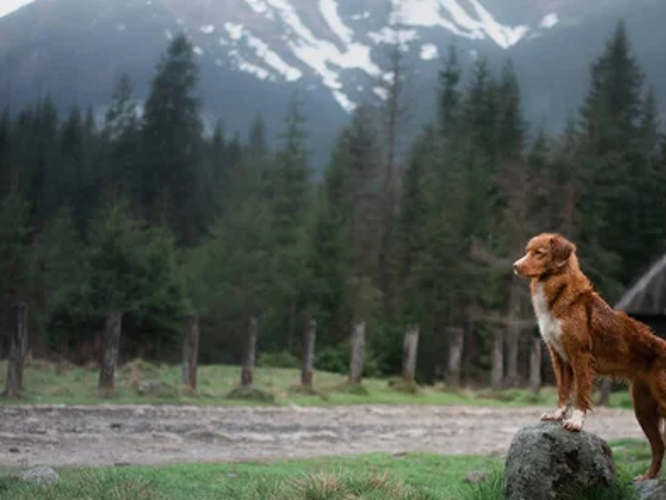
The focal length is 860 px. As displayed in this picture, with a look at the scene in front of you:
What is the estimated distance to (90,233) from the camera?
41.2 m

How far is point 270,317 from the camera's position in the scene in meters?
50.7

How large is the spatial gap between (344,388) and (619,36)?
2011 inches

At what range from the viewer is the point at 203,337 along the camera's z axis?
56218mm

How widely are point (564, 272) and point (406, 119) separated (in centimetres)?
5337

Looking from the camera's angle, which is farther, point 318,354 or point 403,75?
point 403,75

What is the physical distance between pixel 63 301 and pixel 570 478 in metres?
34.5

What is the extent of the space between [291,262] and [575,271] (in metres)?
43.9

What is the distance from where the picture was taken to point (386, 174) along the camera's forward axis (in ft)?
197

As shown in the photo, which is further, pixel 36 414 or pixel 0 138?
pixel 0 138

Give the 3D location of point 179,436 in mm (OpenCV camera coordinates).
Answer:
(-2347, 2853, 13423)

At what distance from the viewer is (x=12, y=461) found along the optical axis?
9.73 metres

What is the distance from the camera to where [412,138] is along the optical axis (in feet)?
226

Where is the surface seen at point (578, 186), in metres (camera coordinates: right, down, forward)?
(14.39, -3.74, 49.80)

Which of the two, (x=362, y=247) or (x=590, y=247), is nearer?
(x=590, y=247)

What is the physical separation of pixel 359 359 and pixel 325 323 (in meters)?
24.4

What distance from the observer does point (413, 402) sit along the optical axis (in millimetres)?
23711

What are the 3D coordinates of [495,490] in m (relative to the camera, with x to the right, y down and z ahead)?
(1.41, 2.10, 7.43)

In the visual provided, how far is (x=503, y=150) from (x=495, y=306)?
18230mm

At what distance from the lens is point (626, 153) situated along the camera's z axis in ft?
180

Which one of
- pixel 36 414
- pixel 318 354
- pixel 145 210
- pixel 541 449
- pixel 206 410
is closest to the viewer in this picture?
pixel 541 449

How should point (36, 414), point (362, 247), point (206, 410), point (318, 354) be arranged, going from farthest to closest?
point (362, 247) > point (318, 354) > point (206, 410) > point (36, 414)

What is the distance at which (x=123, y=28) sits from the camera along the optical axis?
78727 mm
